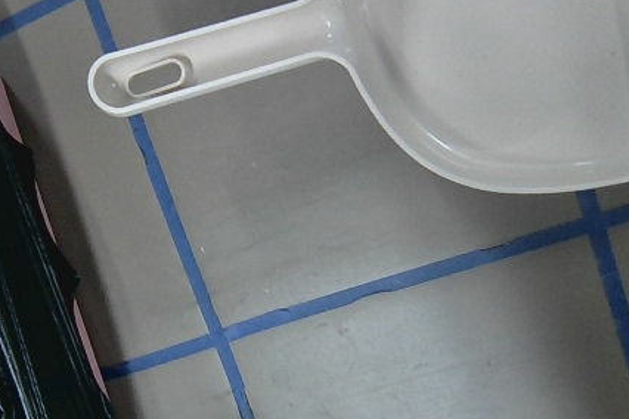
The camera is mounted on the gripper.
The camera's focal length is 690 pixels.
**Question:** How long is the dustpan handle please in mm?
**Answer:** Probably 128 mm.

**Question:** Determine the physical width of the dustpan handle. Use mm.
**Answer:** Best guess: 29 mm.

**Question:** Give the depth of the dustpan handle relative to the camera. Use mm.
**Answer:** About 344 mm.

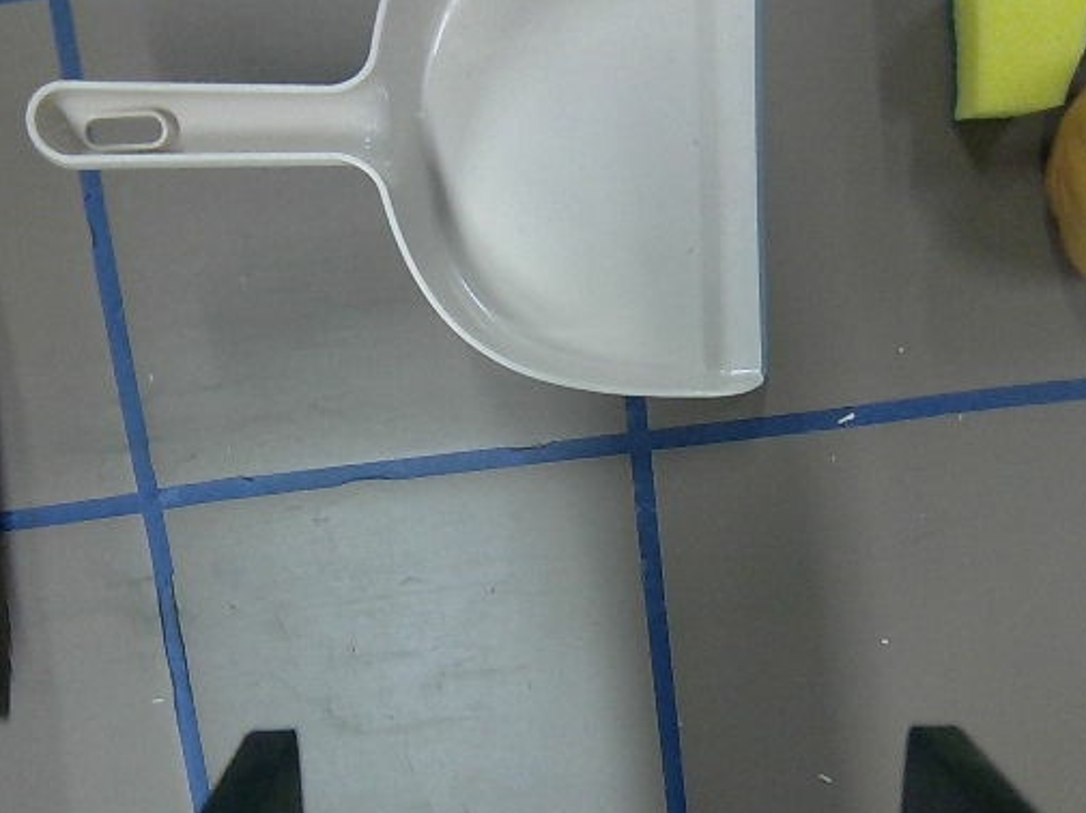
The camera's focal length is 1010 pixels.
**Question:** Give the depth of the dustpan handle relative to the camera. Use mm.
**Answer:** About 388 mm.

